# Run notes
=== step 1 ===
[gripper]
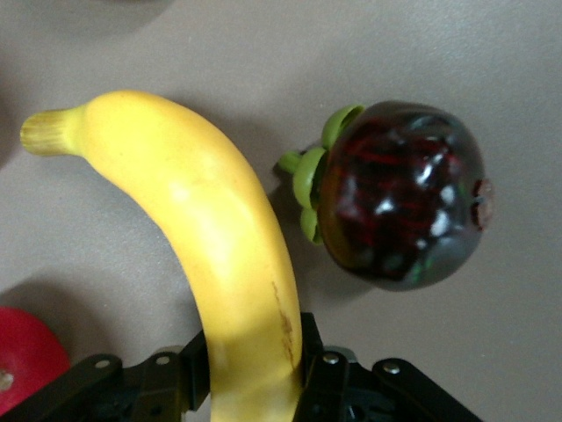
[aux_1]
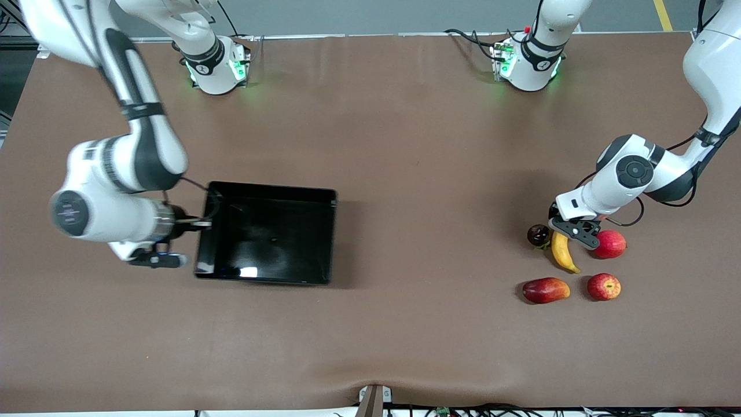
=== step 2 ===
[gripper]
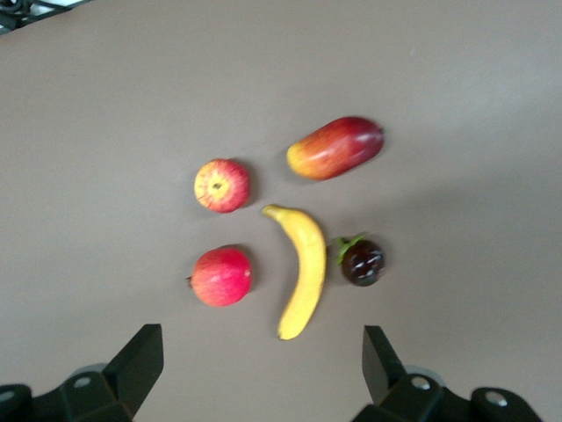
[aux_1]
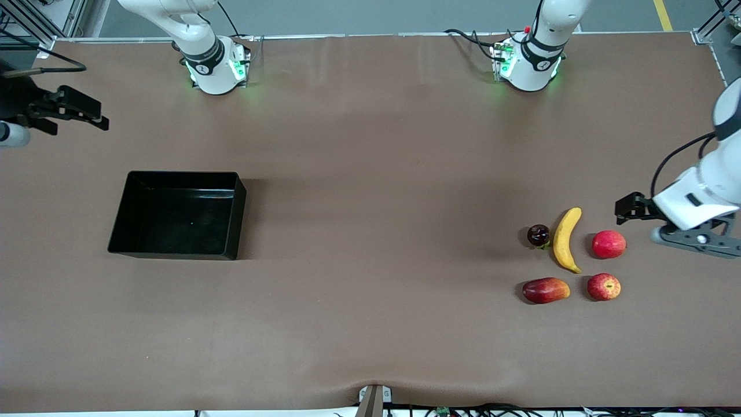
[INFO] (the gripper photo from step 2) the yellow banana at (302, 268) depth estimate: 46 cm
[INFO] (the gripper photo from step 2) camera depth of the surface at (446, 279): 48 cm
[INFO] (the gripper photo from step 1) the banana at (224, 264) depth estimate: 11 cm
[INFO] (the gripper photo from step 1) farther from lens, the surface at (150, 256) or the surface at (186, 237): The surface at (150, 256)
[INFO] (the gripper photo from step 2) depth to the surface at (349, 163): 42 cm
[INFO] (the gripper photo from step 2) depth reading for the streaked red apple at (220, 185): 42 cm
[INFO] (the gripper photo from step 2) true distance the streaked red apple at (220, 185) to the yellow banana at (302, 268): 15 cm
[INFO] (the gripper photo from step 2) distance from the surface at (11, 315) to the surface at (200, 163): 40 cm
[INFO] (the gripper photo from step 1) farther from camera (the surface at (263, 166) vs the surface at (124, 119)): The surface at (263, 166)
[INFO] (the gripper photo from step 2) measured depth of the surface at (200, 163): 48 cm
